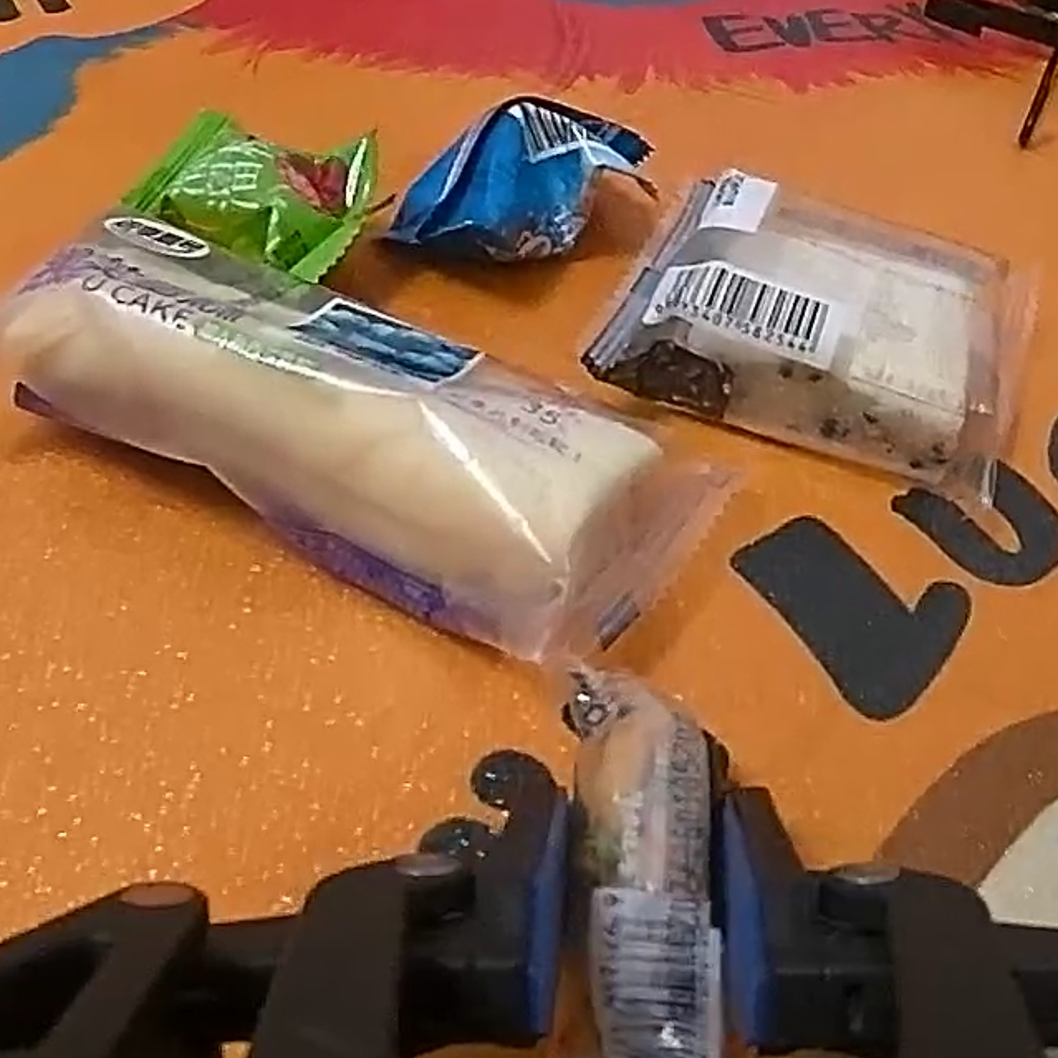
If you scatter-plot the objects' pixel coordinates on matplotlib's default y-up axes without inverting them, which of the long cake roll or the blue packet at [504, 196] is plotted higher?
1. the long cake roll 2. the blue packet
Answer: 1
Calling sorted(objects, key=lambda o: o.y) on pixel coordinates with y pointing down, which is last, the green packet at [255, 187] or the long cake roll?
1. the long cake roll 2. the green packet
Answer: 1
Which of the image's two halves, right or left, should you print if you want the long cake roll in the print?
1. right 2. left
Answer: 2
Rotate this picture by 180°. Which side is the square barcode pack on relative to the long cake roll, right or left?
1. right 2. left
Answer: 2
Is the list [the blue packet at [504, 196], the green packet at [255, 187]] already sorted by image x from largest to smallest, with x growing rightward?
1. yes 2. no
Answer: 1
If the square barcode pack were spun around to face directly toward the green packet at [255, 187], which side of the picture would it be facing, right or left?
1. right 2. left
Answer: 2
